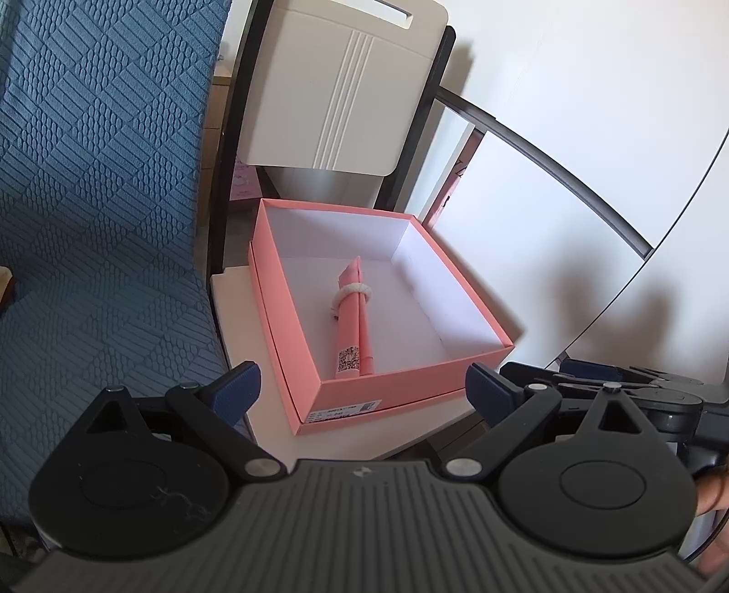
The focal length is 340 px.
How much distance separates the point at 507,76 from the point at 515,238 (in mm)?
296

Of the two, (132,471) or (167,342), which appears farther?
(167,342)

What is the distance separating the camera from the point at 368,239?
679mm

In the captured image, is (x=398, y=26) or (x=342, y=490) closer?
(x=342, y=490)

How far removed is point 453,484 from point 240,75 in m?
0.476

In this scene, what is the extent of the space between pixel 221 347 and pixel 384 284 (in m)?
0.338

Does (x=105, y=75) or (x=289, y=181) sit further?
(x=289, y=181)

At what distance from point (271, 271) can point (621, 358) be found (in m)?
0.541

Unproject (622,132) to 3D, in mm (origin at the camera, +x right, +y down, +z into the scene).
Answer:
(376, -229, 353)

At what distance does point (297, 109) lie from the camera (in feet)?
1.472

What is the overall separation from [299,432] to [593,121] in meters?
0.604

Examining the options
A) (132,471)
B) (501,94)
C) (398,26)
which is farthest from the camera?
(501,94)

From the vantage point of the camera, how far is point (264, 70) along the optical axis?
1.242 feet

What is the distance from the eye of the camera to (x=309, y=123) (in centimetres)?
47.9

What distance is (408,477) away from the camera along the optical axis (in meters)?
0.058

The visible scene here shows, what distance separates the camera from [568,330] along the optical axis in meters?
0.502

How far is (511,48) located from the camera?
1.515ft

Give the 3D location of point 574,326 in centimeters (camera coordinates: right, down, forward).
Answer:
(35.0, 5.4, 49.2)

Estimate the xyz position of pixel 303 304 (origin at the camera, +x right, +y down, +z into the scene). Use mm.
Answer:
(-92, 18, 568)

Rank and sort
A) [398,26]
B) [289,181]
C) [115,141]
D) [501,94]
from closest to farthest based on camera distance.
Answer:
1. [115,141]
2. [398,26]
3. [501,94]
4. [289,181]

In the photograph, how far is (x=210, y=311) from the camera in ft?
1.612

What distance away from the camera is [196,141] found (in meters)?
0.408

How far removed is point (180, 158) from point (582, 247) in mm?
609
